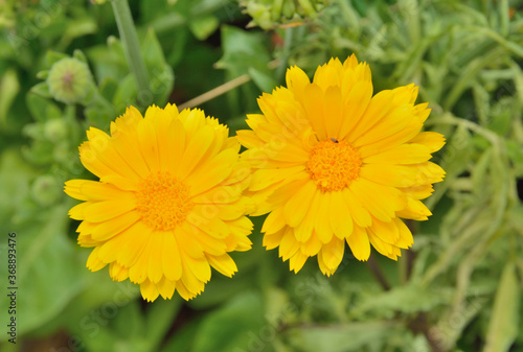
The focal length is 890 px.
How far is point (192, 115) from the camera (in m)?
0.243
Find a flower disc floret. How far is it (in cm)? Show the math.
Pixel: (333, 165)
Edge pixels: (309, 172), (359, 157)
Size in pixels = √((359 − 309)² + (172 − 157)²) = 52 px
Real size ≈ 1.5 cm
Distance from the camera = focal length × real size / size in pixels = 890 × 1.5 / 52 = 25.7 cm
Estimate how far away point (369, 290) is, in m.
0.352
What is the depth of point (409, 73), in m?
0.314
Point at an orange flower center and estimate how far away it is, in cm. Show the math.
Pixel: (163, 201)
Edge pixels: (156, 172), (171, 228)
Size in pixels = √((171 − 156)² + (228 − 172)²) = 58 px
Real size ≈ 1.6 cm
Distance from the camera = focal length × real size / size in pixels = 890 × 1.6 / 58 = 24.6 cm
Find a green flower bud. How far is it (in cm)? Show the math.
Pixel: (69, 80)
Edge pixels: (63, 101), (75, 59)
Size in pixels = √((75 − 63)² + (101 − 59)²) = 44 px
Real size ≈ 1.4 cm
Distance from the camera = focal length × real size / size in pixels = 890 × 1.4 / 44 = 28.3 cm
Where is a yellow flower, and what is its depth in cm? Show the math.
Pixel: (339, 164)
Edge pixels: (328, 275), (351, 55)
Size in pixels = √((351 − 328)² + (275 − 55)²) = 221 px
Real size ≈ 6.0 cm
Distance from the camera = focal length × real size / size in pixels = 890 × 6.0 / 221 = 24.2 cm
